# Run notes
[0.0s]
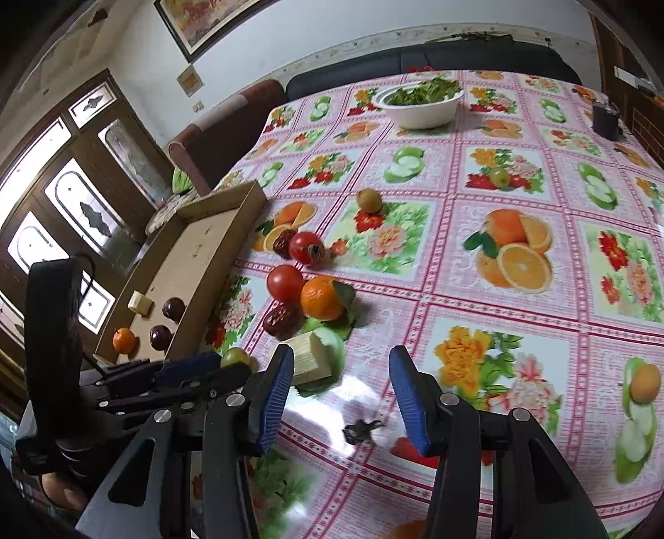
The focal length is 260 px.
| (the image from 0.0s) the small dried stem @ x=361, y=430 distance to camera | 13.3 cm |
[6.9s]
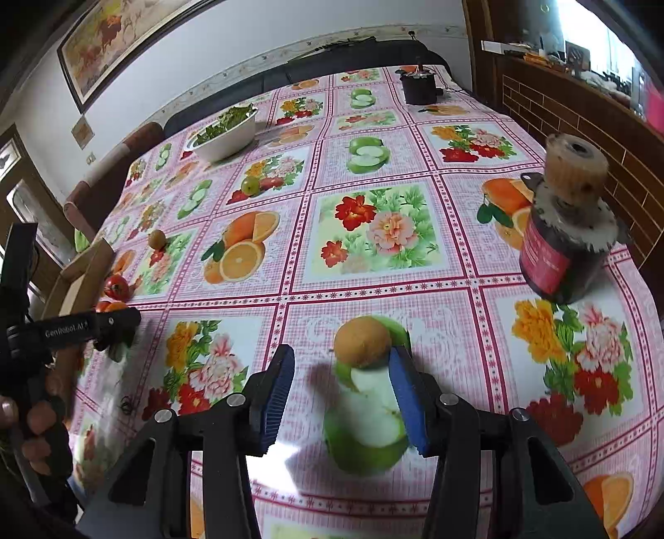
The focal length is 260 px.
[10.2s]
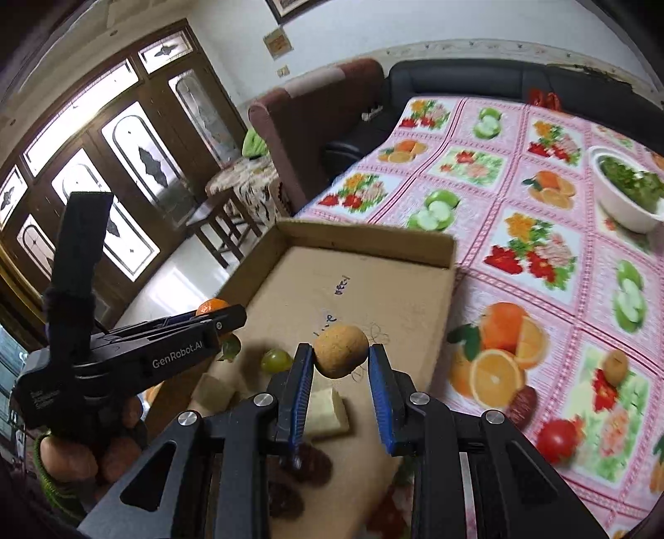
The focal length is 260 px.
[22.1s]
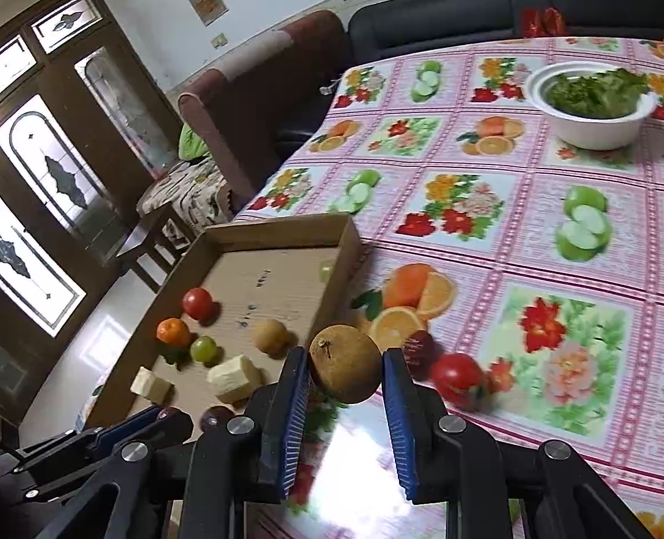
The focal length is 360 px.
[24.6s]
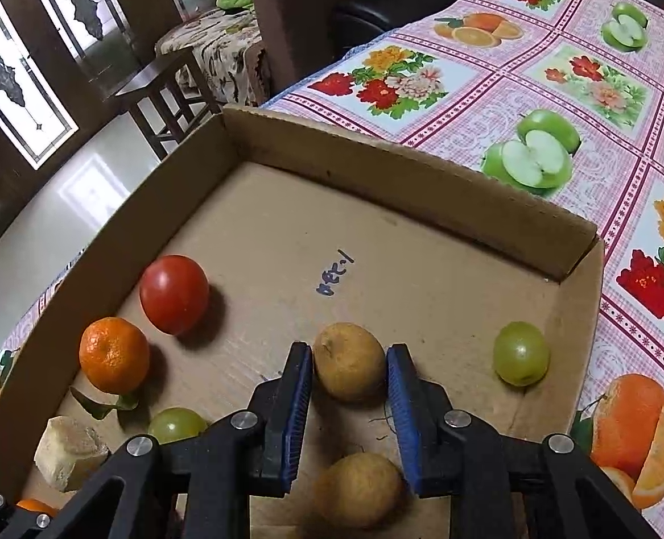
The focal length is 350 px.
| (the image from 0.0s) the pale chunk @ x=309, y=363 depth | 15.0 cm |
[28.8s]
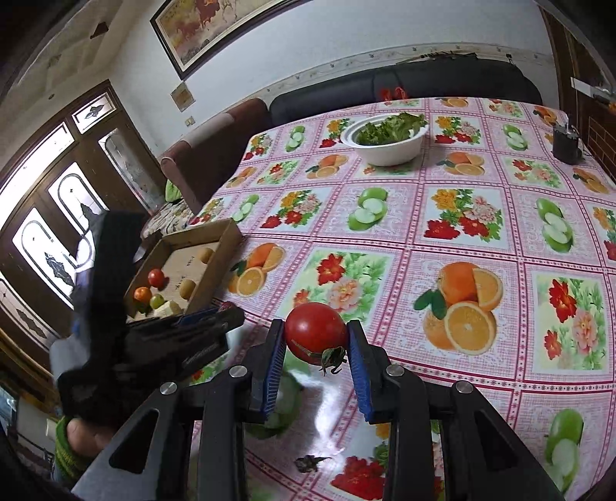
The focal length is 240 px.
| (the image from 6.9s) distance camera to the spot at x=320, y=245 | 19.3 cm |
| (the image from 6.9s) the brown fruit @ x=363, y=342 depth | 11.9 cm |
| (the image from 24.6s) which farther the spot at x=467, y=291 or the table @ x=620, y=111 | the table @ x=620, y=111 |
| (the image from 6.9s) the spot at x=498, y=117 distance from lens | 24.5 cm |
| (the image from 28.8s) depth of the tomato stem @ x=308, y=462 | 13.0 cm |
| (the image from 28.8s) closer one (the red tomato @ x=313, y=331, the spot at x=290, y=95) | the red tomato @ x=313, y=331 |
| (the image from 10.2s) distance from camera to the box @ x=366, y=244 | 25.3 cm |
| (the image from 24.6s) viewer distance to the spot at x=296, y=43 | 105.4 cm |
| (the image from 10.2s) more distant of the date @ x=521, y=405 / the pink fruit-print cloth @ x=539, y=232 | the pink fruit-print cloth |
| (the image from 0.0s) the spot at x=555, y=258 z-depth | 14.6 cm |
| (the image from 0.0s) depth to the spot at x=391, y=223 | 22.9 cm |
